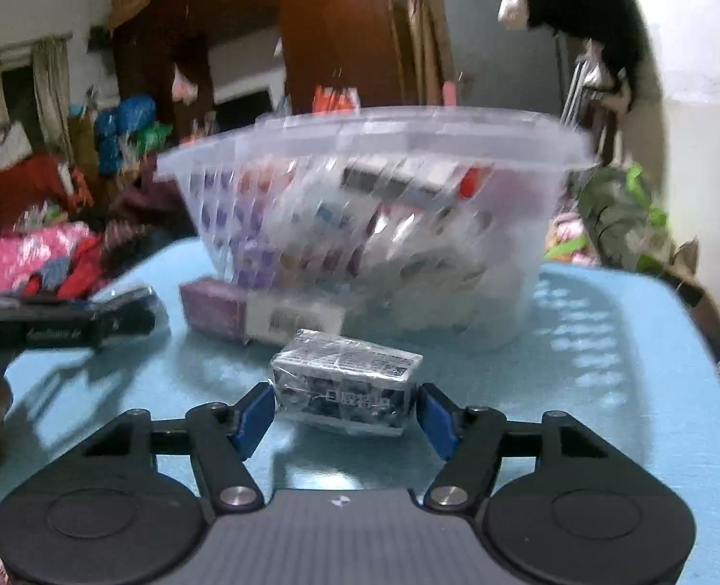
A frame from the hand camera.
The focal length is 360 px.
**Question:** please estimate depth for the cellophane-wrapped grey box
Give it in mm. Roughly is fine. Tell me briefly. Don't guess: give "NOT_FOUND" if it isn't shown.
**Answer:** From the lens, the cellophane-wrapped grey box is about 121 mm away.

